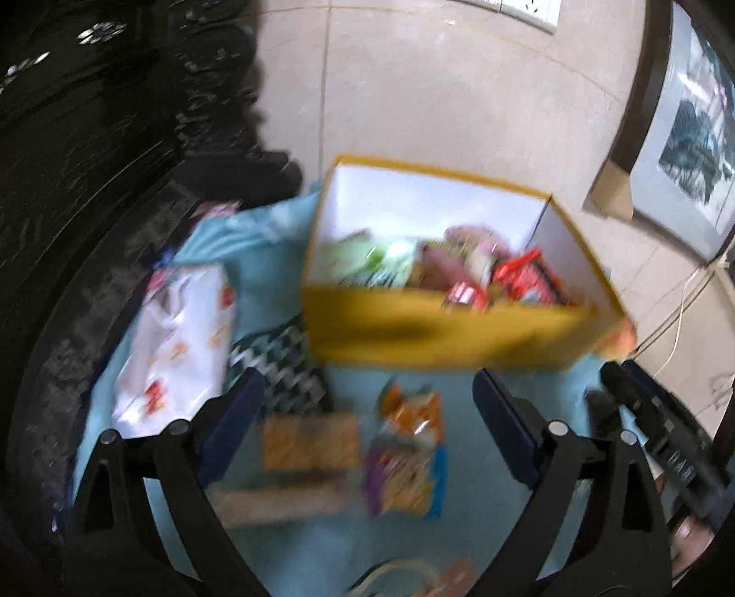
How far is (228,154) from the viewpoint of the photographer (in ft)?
1.037

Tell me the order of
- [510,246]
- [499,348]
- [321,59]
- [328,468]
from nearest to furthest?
[328,468], [499,348], [321,59], [510,246]

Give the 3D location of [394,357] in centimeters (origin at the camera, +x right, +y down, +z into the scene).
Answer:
(2.5, 5.9, 25.2)

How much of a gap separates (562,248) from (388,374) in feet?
0.966

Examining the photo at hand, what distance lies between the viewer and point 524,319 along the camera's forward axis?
0.198 m

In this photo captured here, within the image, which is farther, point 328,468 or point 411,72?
point 411,72

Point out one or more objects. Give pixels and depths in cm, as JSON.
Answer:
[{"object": "tan waffle-like pack", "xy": [312, 441], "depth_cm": 20.1}, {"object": "yellow box", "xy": [450, 335], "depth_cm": 21.9}, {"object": "orange packet", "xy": [413, 413], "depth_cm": 23.9}, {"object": "zigzag-patterned pack", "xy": [279, 368], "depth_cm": 26.5}, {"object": "white printed bag", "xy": [178, 350], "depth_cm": 20.1}, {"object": "colourful packet", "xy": [403, 478], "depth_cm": 19.6}]

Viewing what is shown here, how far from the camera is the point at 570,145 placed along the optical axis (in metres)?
0.320

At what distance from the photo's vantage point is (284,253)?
35.8 centimetres

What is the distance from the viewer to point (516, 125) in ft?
1.055

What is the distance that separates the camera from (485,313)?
0.193m

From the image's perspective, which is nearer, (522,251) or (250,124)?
(250,124)

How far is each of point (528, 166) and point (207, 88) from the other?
18.83 inches

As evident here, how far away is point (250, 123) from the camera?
289 millimetres

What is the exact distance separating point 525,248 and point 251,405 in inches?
18.71

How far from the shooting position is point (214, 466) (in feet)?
0.208

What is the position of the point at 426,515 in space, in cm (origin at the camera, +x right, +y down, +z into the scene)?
(5.2, 19.3, 18.6)

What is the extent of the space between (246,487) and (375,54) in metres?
0.503
